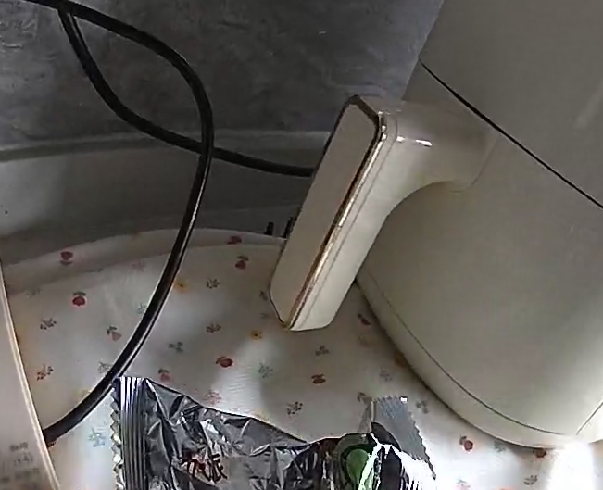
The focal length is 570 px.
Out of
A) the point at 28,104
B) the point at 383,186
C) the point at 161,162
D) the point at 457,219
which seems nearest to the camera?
the point at 383,186

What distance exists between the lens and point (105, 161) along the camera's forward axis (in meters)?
0.311

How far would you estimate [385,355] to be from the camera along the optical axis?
11.09 inches

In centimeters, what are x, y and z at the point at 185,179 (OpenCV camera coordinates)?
(-6.9, -4.1, 33.9)

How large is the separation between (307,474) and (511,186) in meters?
0.148

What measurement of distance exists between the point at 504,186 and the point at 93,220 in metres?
0.221

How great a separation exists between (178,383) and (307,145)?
0.664ft

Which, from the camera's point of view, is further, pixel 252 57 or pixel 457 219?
pixel 252 57

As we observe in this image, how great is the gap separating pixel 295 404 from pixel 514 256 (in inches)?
4.56

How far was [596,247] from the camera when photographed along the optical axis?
0.655 ft

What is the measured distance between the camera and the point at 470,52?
24.4 cm

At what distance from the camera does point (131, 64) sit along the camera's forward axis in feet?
0.961

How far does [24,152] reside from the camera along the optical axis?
11.30 inches

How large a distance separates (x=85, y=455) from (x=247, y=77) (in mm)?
235

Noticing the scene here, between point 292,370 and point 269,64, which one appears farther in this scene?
point 269,64

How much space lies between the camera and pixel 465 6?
9.84 inches

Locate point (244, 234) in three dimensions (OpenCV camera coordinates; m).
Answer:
(-0.031, -0.006, 0.314)

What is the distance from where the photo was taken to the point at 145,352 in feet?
0.824

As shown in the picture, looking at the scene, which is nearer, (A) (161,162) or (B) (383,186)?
(B) (383,186)

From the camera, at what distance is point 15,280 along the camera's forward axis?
0.260m

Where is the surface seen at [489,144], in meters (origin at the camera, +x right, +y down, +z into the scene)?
(0.077, -0.045, 0.228)

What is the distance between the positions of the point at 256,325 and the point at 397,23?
0.746 feet

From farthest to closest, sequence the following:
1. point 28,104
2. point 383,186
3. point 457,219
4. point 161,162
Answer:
point 161,162 > point 28,104 > point 457,219 > point 383,186
